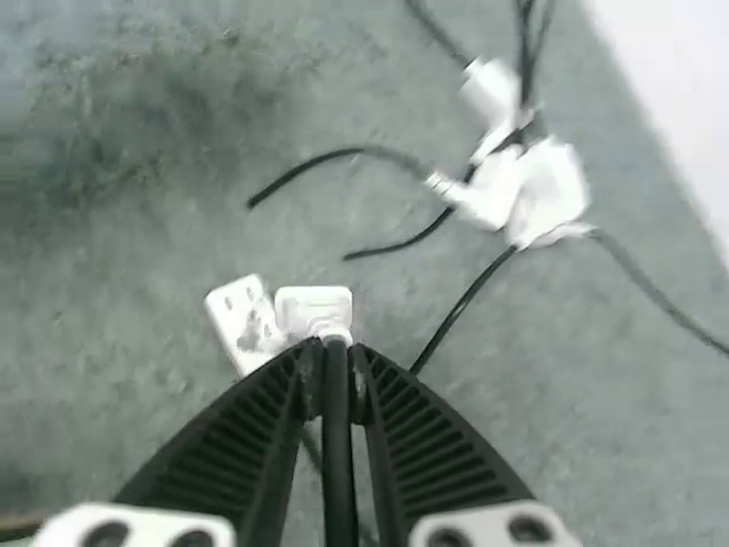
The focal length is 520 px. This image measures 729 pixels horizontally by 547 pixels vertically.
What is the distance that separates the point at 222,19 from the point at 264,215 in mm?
123

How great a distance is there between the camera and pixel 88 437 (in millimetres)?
258

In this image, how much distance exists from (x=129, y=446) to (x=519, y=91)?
13.20 inches

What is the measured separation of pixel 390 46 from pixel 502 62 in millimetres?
95

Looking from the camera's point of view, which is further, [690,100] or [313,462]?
[690,100]

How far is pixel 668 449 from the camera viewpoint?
1.308 ft

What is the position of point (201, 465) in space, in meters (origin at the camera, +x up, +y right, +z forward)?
(-0.033, -0.027, 0.087)

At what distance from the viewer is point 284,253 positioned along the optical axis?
308 millimetres

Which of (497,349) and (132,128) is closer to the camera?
(132,128)

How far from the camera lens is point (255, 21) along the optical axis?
0.323m

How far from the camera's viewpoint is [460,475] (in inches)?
3.45

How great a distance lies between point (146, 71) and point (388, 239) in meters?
0.173

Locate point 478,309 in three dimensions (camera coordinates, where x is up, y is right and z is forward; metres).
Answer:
(-0.029, 0.082, 0.353)

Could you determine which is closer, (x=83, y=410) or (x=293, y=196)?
(x=83, y=410)

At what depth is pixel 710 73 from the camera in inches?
15.77

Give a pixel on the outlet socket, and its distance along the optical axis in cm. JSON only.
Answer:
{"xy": [242, 323], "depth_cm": 27.3}

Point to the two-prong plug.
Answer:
(313, 310)

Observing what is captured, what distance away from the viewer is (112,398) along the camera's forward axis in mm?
264

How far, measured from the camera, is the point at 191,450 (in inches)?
3.53
